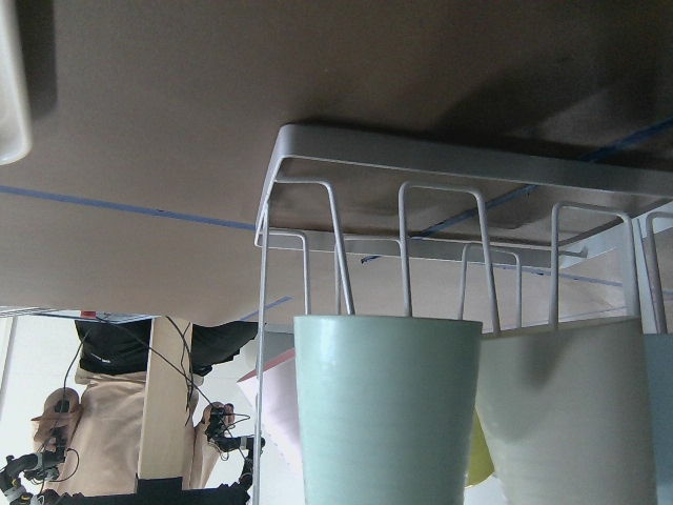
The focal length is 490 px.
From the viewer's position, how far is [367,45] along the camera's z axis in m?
0.156

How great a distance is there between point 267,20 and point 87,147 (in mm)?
119

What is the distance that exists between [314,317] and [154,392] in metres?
1.191

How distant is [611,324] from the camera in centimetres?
18.1

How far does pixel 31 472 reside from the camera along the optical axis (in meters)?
1.171

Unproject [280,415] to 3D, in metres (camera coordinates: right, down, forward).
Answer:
(-0.031, 0.087, 0.265)

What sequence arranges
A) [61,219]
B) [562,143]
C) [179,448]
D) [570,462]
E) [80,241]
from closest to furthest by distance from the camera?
[570,462] → [562,143] → [61,219] → [80,241] → [179,448]

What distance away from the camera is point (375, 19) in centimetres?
14.5

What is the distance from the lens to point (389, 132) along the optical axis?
8.12 inches

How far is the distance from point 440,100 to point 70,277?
0.403 metres

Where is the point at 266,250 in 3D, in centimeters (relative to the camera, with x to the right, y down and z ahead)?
(-3.5, -0.2, 24.3)

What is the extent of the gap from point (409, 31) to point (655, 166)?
0.160 meters

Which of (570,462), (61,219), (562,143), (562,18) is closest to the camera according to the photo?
(562,18)

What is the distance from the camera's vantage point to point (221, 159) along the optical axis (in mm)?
231

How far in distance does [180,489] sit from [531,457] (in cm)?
120.2

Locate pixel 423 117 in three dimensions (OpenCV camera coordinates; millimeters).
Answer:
(34, -55, 196)

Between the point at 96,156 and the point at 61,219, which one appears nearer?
the point at 96,156

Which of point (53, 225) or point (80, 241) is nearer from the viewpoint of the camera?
point (53, 225)

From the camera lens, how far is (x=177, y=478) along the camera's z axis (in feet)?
3.921

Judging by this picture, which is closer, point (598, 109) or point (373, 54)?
point (373, 54)

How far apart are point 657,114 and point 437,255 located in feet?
0.553

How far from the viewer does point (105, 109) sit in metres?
0.191

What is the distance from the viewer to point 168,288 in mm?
501
